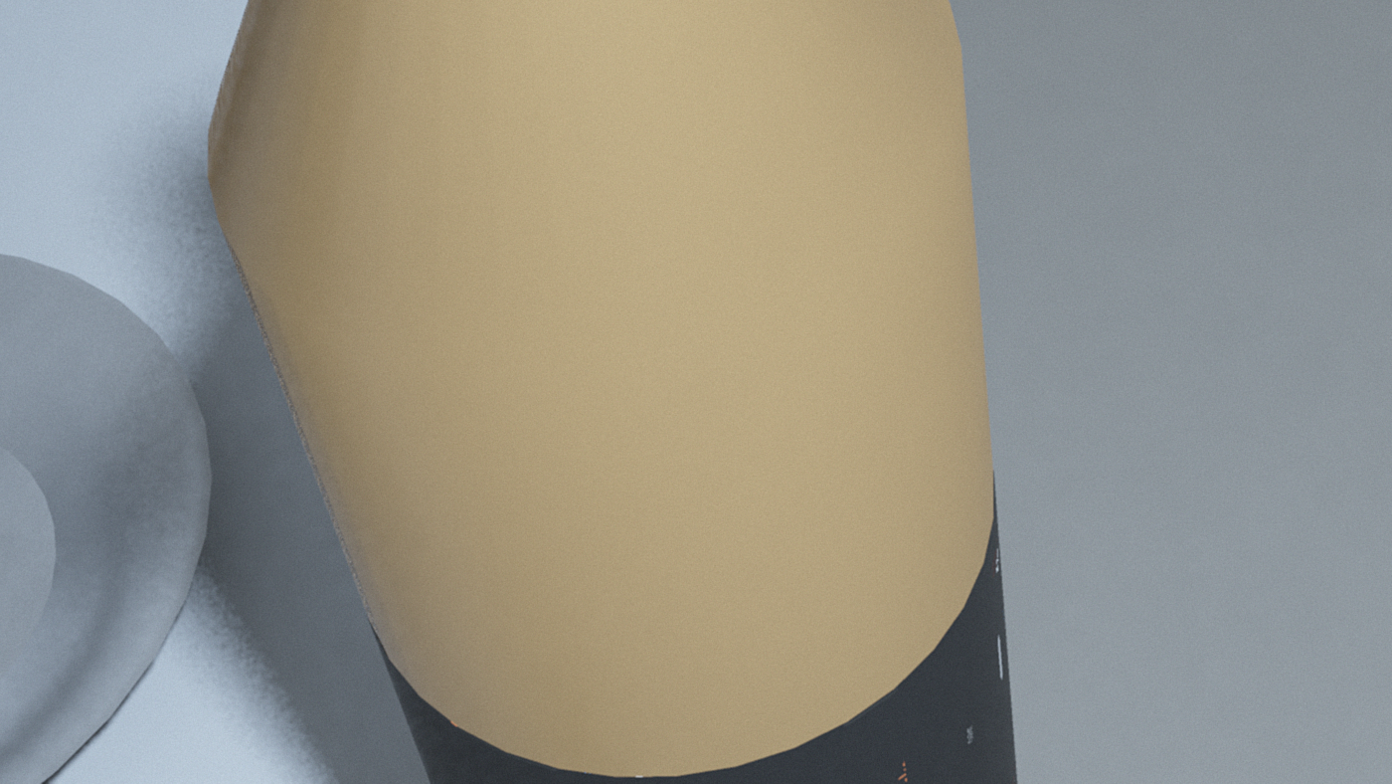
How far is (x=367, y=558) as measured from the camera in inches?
13.10

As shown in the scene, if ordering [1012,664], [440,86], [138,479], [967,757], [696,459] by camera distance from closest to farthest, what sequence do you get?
[440,86]
[696,459]
[967,757]
[138,479]
[1012,664]

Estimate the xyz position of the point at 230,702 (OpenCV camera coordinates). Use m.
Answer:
(-0.095, 0.063, 0.551)

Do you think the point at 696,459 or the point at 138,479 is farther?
the point at 138,479

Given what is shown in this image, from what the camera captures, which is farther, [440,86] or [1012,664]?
[1012,664]

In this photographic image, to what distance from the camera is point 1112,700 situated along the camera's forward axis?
1.345 metres

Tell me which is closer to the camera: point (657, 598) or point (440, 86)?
point (440, 86)

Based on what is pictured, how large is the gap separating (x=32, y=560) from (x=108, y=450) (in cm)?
2.9

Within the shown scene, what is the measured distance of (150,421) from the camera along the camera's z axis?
58.2 centimetres

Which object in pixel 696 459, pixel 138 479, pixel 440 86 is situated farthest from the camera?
pixel 138 479

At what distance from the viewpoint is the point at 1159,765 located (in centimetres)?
131.8

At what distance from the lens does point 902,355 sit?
0.305 metres

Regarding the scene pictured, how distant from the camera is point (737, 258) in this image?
0.923 ft

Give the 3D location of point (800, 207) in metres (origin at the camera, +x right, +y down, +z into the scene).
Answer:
(0.011, -0.019, 0.283)

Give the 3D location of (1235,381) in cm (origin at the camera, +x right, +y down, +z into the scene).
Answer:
(29.3, -0.6, 146.8)

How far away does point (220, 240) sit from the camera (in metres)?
0.639

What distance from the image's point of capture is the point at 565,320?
11.05 inches

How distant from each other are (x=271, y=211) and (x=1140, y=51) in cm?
140.2

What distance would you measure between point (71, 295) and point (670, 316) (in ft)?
1.159

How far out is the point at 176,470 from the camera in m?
0.570

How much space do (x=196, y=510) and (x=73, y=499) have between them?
39mm

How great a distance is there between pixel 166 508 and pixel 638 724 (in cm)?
25.5

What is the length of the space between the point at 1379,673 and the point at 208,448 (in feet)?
2.928
